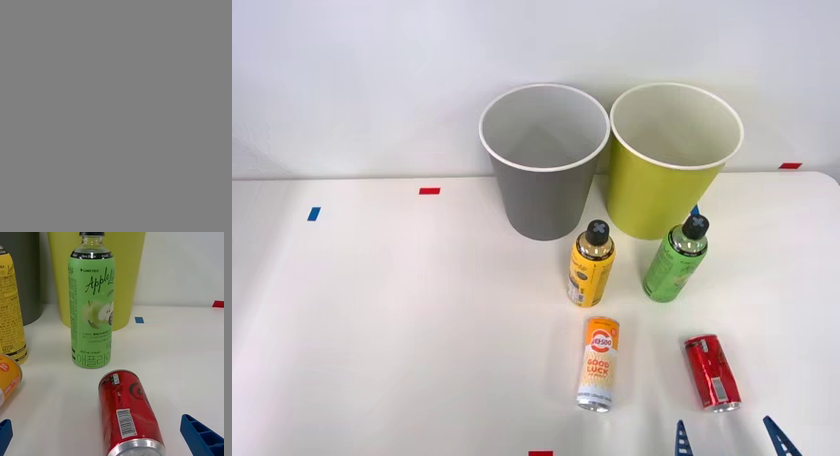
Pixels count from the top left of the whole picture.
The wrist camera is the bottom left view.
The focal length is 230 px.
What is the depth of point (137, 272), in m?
0.45
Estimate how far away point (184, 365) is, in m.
0.38
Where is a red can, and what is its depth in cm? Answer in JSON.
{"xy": [129, 422], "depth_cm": 19.3}
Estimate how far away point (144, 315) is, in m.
0.56
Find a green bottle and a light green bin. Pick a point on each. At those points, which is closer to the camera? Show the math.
Green bottle: at (92, 302), depth ≈ 30.3 cm
Light green bin: at (127, 251), depth ≈ 40.0 cm
Comparison: 30.3 < 40.0
Answer: green bottle
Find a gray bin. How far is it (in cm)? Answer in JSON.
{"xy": [23, 240], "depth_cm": 40.5}
